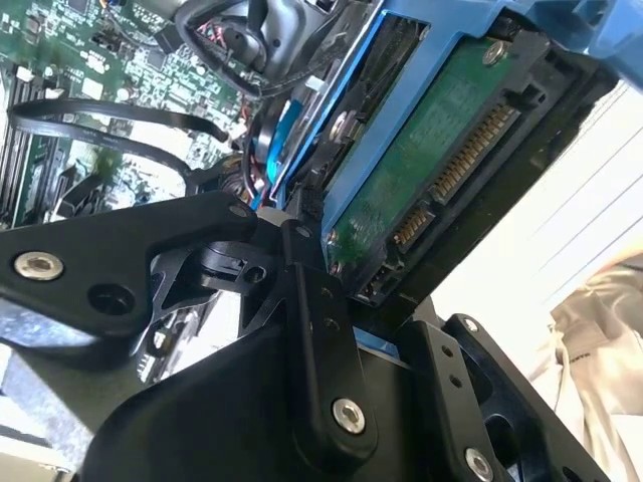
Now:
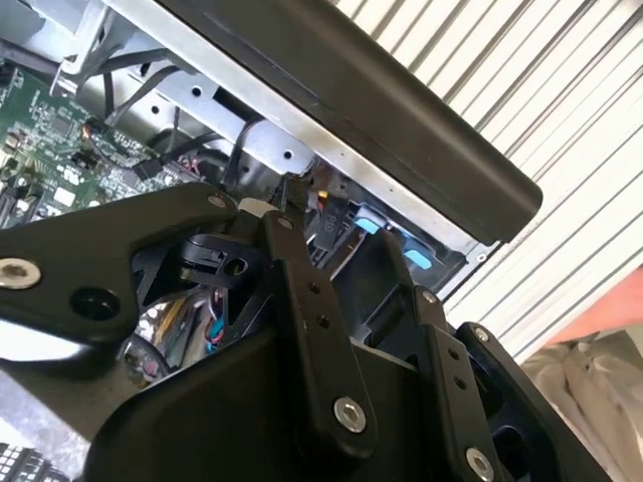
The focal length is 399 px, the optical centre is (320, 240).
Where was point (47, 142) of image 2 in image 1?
[67, 23]
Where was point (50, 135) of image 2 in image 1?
[69, 14]
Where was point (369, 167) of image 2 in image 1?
out of view
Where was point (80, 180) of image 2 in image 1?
[105, 67]
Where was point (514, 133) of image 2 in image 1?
out of view
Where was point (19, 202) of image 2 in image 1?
[48, 91]
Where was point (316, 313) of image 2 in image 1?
on the gripper
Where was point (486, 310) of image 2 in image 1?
[557, 206]
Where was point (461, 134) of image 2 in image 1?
out of view
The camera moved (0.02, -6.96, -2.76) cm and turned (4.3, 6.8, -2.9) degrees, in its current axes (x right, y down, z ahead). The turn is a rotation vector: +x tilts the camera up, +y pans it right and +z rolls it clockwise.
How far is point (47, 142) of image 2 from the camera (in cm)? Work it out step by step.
Match in image 1: (67, 23)
Lens distortion: small
Without the rotation = (67, 23) rotated by (-4.3, -6.8, 2.9) degrees = (19, 30)
Parallax in y = 30 - 142 = -112 px
Pixels from centre = 30 - 240 = -210 px
Depth = (focal length * move down - pixels from centre * move ahead) / parallax = (399 * (-6.96) - (-210) * (-2.76)) / (-112) = (-2777.04 - 579.6) / (-112) = -3356.64 / (-112) = 30.0 cm
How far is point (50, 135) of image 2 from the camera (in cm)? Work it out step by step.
Match in image 1: (69, 14)
Lens distortion: small
Without the rotation = (69, 14) rotated by (-4.3, -6.8, 2.9) degrees = (22, 21)
Parallax in y = 21 - 135 = -114 px
Pixels from centre = 21 - 240 = -219 px
Depth = (focal length * move down - pixels from centre * move ahead) / parallax = (399 * (-6.96) - (-219) * (-2.76)) / (-114) = (-2777.04 - 604.44) / (-114) = -3381.48 / (-114) = 29.7 cm
